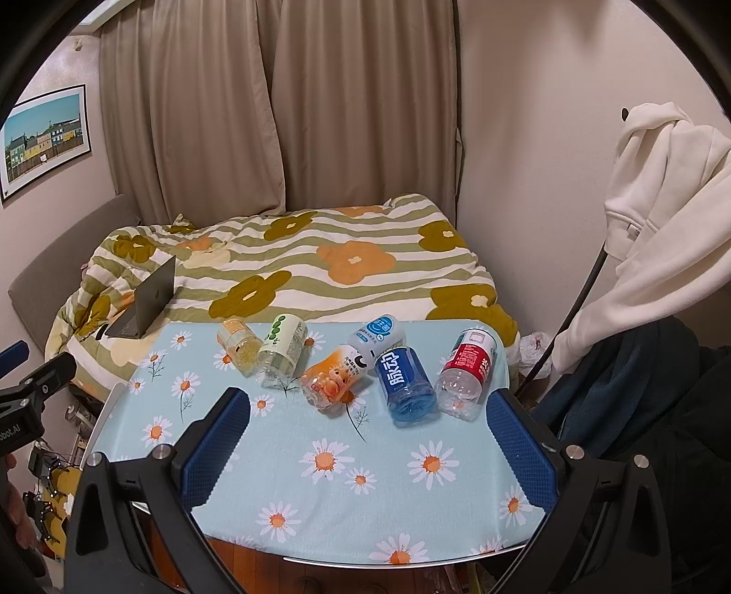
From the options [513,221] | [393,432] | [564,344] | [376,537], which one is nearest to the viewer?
[376,537]

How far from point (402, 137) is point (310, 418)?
1.538 m

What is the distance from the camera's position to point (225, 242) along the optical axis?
1220 millimetres

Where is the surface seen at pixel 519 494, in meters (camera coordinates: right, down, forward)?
(0.189, 0.227, 0.254)

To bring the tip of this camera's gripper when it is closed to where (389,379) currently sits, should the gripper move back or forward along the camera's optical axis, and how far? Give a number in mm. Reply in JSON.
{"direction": "forward", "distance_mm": 227}

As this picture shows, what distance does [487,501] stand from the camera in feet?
0.848

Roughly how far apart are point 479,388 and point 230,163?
1.647m

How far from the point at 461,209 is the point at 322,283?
996 mm

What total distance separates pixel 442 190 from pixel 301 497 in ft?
5.271

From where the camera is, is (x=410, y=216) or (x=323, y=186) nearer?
(x=410, y=216)

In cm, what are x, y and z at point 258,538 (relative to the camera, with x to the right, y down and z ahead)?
(-12.7, 26.7, 23.1)

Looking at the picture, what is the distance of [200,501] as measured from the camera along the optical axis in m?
0.061

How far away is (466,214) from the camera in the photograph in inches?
54.52

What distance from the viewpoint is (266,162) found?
1.272 m

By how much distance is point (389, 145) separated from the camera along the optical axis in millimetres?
1402

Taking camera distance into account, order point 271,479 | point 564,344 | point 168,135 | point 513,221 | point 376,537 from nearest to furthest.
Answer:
1. point 376,537
2. point 564,344
3. point 271,479
4. point 513,221
5. point 168,135

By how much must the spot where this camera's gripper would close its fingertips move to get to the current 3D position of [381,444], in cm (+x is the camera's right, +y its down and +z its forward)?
(1.8, 13.7, 20.8)

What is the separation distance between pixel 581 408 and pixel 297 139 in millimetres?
1612

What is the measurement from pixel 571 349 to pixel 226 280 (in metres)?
1.099

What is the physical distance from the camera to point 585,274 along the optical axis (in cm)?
57.1

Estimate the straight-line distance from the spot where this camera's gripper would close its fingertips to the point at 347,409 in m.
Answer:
0.274

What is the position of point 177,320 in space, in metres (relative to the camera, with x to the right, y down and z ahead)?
(-0.662, 0.032, 0.824)

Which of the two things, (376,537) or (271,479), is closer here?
(376,537)

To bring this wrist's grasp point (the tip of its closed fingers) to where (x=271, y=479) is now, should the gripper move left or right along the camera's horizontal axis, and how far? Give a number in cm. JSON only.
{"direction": "left", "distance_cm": 12.2}

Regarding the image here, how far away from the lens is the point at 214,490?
0.897ft

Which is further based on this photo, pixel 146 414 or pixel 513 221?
pixel 513 221

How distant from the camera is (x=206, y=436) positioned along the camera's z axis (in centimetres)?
7.3
